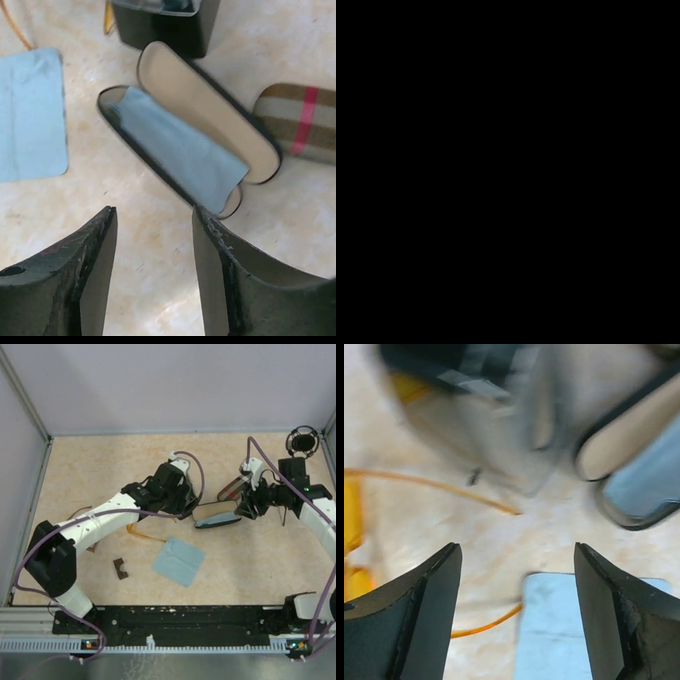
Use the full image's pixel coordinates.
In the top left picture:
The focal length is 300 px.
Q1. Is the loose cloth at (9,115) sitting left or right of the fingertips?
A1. left

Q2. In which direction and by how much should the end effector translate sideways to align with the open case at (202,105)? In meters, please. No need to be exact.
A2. right: 0.04 meters

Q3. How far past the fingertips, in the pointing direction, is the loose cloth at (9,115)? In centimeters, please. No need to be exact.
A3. 18 centimeters

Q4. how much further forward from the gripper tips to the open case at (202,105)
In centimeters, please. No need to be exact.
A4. 14 centimeters

